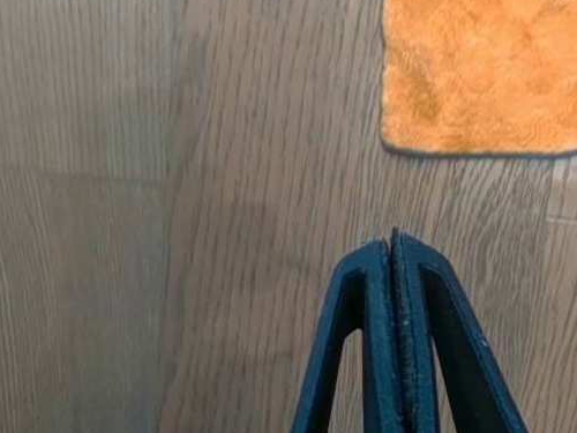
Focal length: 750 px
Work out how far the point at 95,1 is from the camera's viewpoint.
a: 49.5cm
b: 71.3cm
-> a
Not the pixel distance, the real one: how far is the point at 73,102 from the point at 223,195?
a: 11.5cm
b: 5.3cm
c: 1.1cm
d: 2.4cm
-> a
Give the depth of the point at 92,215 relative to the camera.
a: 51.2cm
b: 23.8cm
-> a
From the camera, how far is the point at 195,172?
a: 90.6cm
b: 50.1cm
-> b
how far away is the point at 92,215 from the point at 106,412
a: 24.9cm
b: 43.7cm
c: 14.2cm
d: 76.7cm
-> c
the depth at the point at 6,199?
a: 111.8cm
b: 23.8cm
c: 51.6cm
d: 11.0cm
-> c
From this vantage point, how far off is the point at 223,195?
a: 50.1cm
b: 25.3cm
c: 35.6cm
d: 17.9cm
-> a
